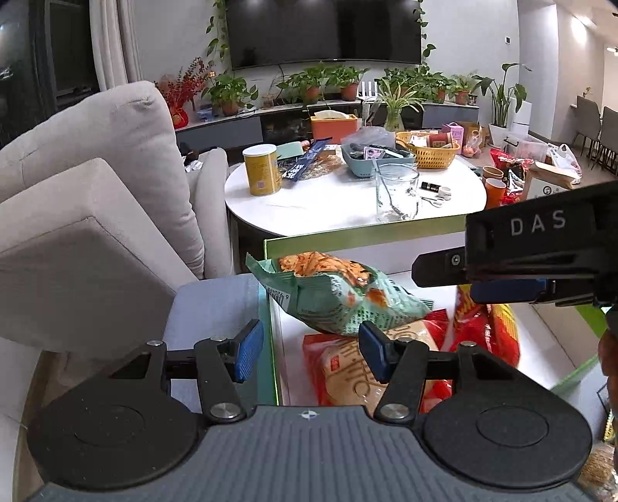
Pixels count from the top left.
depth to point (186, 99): 68.3 inches
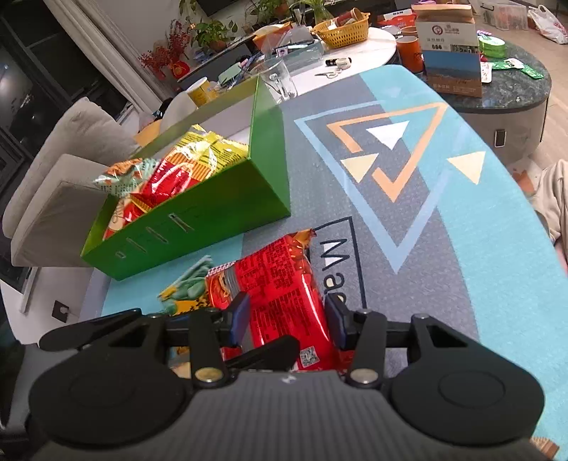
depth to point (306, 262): 5.7 inches
